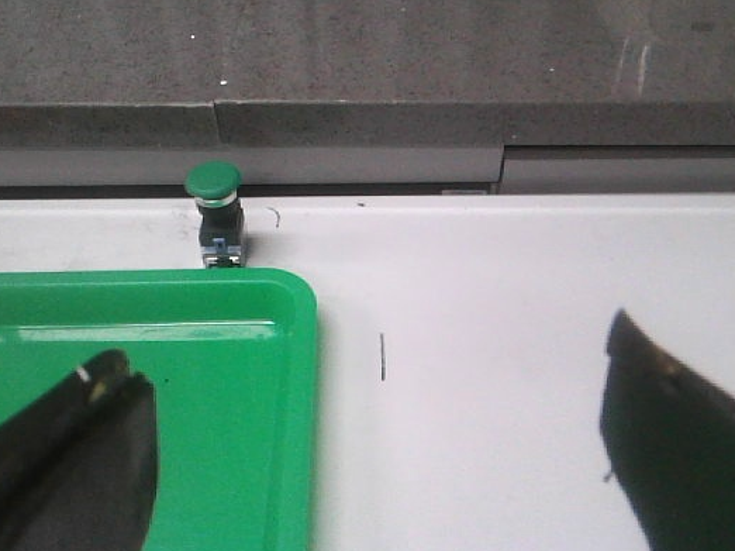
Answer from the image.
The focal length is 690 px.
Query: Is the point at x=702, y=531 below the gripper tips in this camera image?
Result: yep
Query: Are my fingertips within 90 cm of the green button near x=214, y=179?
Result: yep
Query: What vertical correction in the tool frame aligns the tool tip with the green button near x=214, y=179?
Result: down: 8.1 cm
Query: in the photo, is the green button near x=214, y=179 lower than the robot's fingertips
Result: nope
